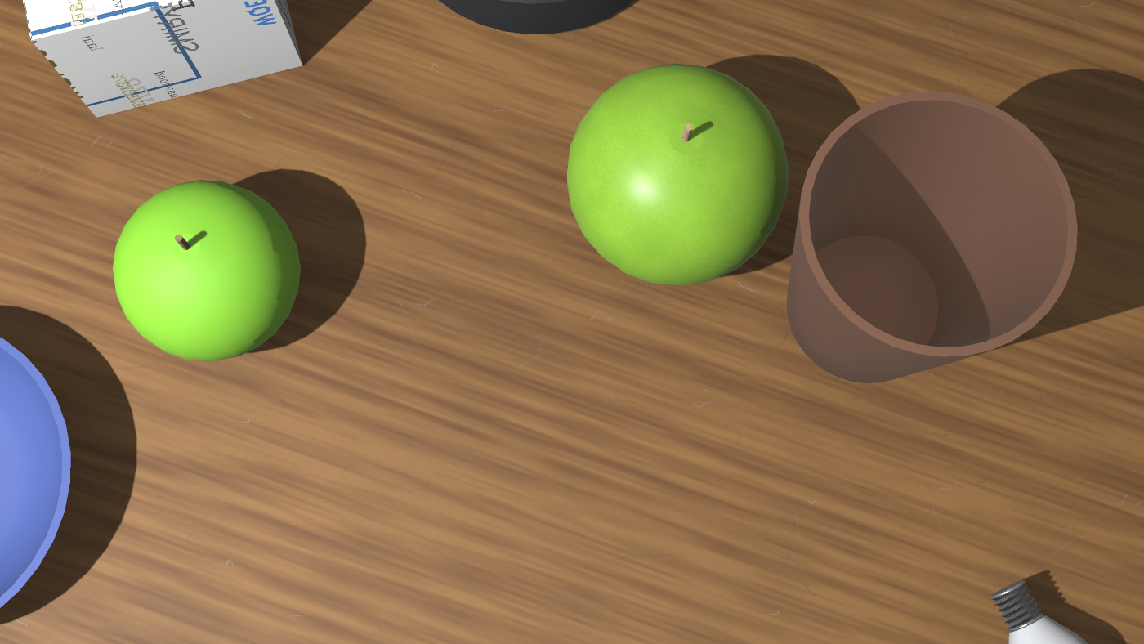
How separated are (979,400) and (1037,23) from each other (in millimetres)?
161

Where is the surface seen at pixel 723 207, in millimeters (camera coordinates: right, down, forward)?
(52, -39, 477)

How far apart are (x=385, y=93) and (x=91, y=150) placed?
0.119 m

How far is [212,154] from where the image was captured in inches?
21.74

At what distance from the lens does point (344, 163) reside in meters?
0.552

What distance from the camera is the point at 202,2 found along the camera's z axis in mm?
493

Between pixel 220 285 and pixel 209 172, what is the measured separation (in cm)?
8.8

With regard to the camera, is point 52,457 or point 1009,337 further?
point 52,457

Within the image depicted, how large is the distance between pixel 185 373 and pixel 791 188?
0.248 meters

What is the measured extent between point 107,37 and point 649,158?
0.201 m

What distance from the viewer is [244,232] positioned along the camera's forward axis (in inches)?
19.13

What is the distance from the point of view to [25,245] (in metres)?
0.543

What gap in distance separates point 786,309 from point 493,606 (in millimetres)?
160

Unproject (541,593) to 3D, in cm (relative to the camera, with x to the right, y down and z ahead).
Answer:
(-1.1, 10.1, 51.2)

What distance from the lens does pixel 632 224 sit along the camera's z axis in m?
0.482

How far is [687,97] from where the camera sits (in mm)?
481

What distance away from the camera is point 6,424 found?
520 mm

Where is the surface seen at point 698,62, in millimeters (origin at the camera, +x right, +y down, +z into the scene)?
(51, -106, 563)

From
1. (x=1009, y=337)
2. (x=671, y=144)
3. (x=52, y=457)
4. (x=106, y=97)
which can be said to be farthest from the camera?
(x=106, y=97)

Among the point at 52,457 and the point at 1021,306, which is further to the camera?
the point at 52,457

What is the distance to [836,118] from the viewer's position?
21.98 inches

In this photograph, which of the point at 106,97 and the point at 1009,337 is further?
the point at 106,97

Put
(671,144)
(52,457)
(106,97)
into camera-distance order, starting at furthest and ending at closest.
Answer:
(106,97) > (52,457) > (671,144)
